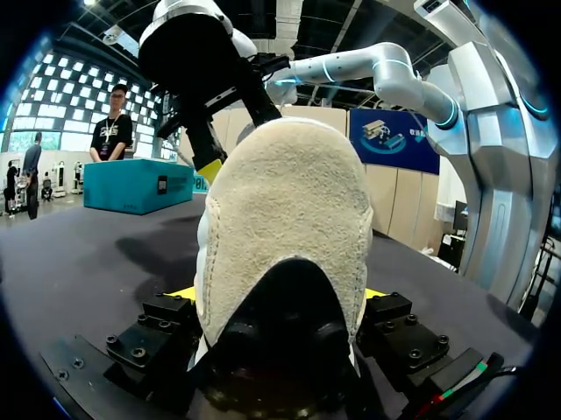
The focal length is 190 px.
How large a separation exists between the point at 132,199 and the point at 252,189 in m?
0.470

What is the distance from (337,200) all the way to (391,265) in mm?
255

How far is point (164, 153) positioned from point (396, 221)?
22.288 ft

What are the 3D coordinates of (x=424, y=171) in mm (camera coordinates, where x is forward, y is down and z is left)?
(1408, -438, -1473)

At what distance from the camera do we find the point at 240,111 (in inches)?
87.98

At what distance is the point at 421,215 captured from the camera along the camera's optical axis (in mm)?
2077

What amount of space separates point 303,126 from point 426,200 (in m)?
2.886

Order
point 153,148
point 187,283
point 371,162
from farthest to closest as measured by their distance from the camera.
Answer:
point 153,148 → point 371,162 → point 187,283

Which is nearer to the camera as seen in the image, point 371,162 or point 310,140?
point 310,140

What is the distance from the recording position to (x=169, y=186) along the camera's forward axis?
505 mm

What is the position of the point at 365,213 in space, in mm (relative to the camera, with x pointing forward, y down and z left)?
(62, 0, -32)

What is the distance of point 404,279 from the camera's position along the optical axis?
0.196m

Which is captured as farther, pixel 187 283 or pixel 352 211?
pixel 187 283

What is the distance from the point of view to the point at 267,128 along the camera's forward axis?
0.200 ft

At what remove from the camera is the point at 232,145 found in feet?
7.679

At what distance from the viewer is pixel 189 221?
382 mm

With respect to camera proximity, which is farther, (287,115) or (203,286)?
(287,115)

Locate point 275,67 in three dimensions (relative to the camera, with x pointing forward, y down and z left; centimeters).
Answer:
(12.7, -13.0, 0.3)

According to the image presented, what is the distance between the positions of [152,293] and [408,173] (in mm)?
2723

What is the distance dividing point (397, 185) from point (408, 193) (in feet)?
0.664

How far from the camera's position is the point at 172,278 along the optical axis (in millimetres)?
158

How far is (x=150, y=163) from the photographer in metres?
0.380

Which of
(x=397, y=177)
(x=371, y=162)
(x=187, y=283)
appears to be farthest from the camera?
(x=397, y=177)
